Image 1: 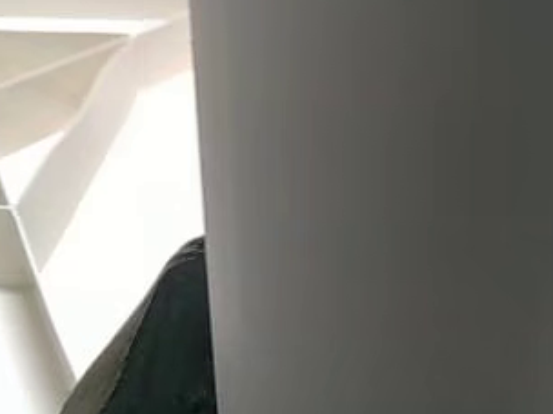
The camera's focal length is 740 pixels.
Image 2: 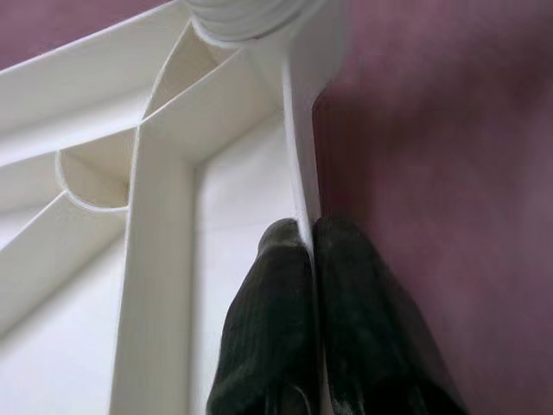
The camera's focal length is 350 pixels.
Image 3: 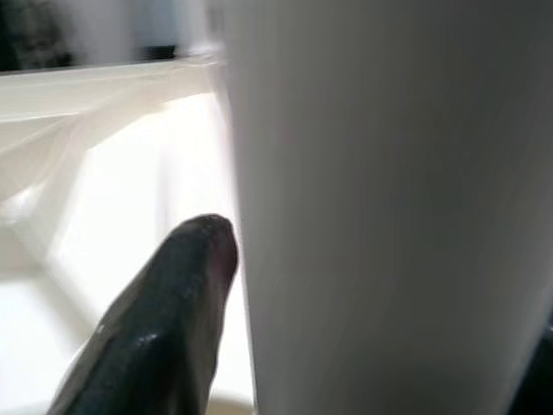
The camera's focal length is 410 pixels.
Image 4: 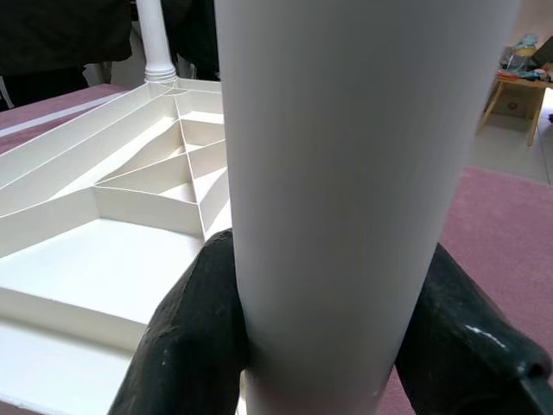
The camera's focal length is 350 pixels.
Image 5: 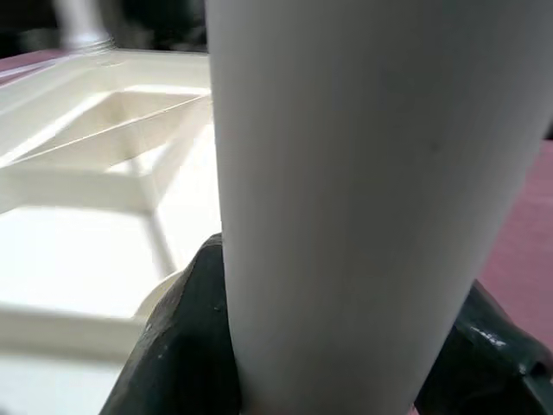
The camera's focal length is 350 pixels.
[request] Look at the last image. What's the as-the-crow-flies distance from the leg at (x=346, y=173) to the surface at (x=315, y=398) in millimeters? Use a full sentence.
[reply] The straight-line distance between the leg at (x=346, y=173) and the surface at (x=315, y=398) is 38mm.
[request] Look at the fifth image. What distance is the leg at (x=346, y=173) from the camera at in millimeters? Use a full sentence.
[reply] Looking through the camera, the leg at (x=346, y=173) is about 49mm away.
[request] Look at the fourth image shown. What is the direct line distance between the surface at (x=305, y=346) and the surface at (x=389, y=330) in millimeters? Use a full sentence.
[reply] From the surface at (x=305, y=346) to the surface at (x=389, y=330) it is 15mm.
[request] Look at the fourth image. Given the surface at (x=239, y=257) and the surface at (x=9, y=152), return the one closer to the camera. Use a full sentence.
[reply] When the surface at (x=239, y=257) and the surface at (x=9, y=152) are compared by distance to the camera, the closer is the surface at (x=239, y=257).
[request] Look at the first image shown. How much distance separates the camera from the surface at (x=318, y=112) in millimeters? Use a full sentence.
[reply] The photo places the surface at (x=318, y=112) at a depth of 56mm.
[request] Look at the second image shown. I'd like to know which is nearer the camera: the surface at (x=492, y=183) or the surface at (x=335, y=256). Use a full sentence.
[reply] The surface at (x=492, y=183) and the surface at (x=335, y=256) differ in depth, and the closer of them is the surface at (x=335, y=256).
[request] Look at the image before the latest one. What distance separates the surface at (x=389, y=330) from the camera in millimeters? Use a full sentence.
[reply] The range from the camera to the surface at (x=389, y=330) is 61mm.
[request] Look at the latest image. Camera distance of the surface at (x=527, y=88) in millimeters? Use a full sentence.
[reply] The z-distance from the camera to the surface at (x=527, y=88) is 44mm.
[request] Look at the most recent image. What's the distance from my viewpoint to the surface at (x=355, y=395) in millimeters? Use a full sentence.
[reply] Relative to the camera, the surface at (x=355, y=395) sits at a depth of 57mm.
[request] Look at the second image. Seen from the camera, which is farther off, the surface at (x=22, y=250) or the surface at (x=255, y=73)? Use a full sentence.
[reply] Given the surface at (x=22, y=250) and the surface at (x=255, y=73), the farther one from the lens is the surface at (x=22, y=250).
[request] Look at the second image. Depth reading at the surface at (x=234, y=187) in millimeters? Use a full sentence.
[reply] The surface at (x=234, y=187) lies at roughly 162mm from the camera.
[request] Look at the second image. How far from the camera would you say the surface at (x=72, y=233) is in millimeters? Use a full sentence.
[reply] The surface at (x=72, y=233) appears at a camera distance of 172mm.
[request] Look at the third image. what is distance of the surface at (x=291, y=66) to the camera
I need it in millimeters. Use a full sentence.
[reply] The camera depth at the surface at (x=291, y=66) is 51mm.
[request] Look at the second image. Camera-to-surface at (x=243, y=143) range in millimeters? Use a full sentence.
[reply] The surface at (x=243, y=143) appears at a camera distance of 168mm.
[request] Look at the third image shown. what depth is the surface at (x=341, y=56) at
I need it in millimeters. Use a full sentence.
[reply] By my estimate, the surface at (x=341, y=56) is 49mm from the camera.
